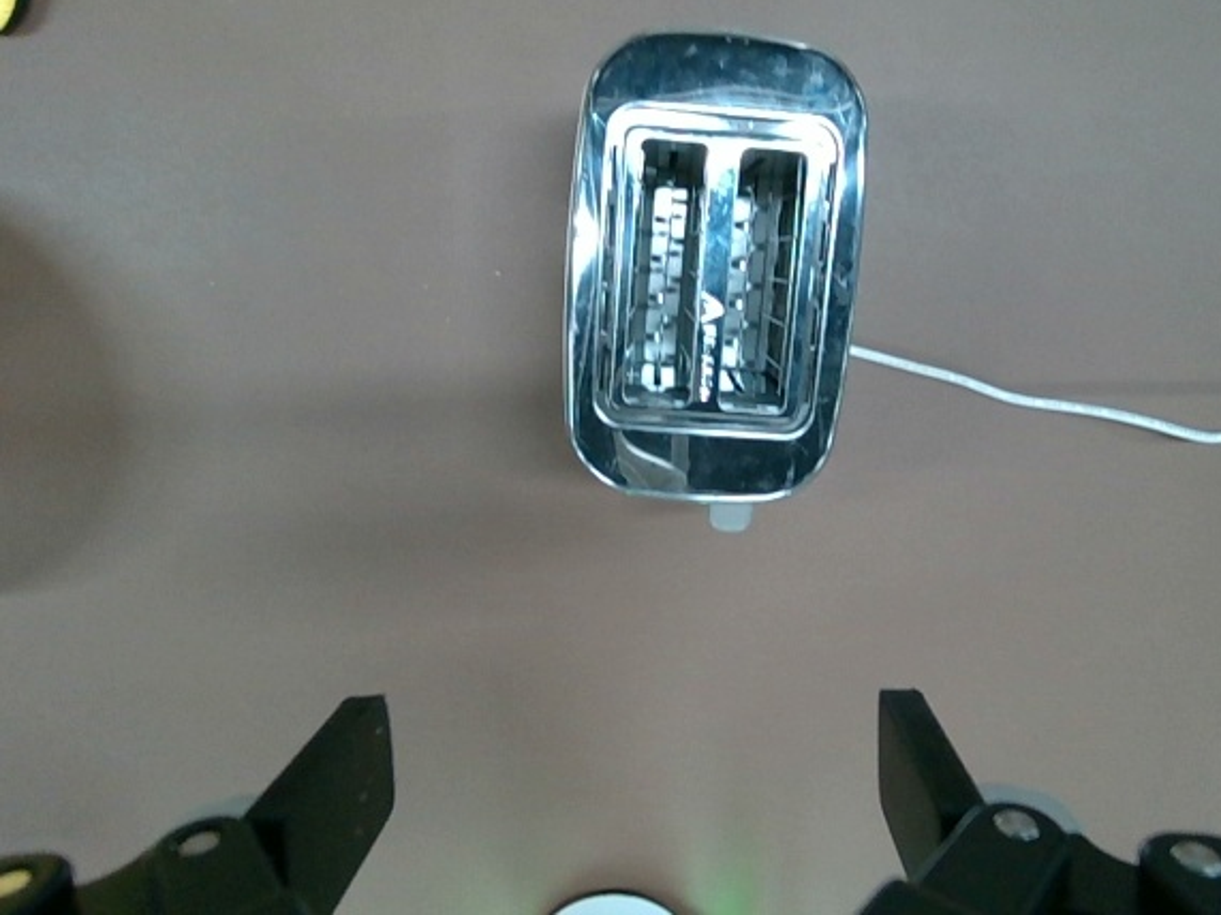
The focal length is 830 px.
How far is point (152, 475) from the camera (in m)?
0.62
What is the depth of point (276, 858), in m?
0.11
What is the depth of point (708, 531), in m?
0.65
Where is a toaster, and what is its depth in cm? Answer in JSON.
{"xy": [717, 285], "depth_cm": 43.8}
